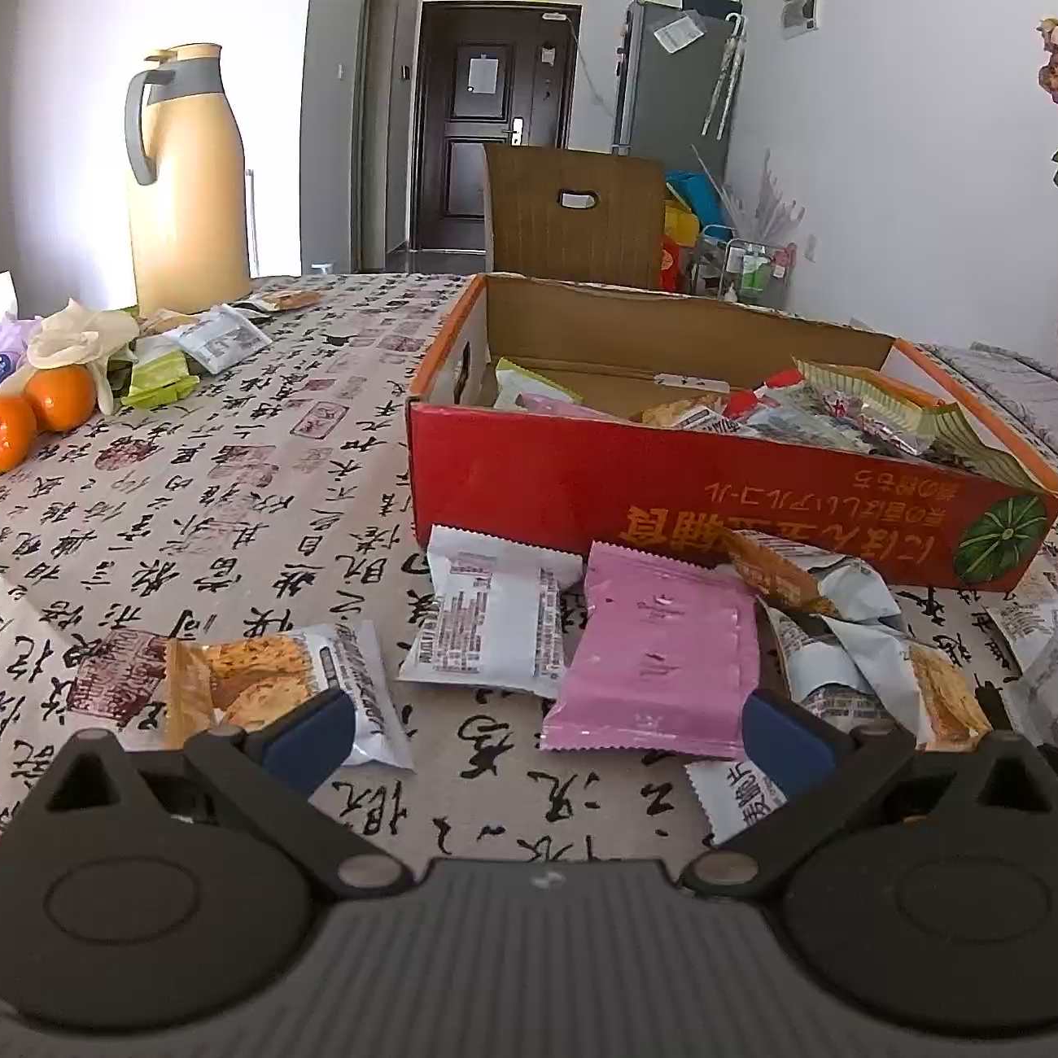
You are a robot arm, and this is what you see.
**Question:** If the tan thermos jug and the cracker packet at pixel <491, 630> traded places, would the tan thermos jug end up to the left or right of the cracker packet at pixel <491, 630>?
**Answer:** right

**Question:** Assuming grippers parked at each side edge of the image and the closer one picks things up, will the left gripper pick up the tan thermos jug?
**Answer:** yes

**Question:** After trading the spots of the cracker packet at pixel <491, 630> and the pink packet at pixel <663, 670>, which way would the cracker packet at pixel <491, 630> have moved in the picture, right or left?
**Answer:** right

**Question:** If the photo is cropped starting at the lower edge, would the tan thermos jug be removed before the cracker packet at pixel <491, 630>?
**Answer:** no

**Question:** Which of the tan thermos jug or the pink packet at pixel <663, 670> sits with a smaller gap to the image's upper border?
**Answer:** the tan thermos jug

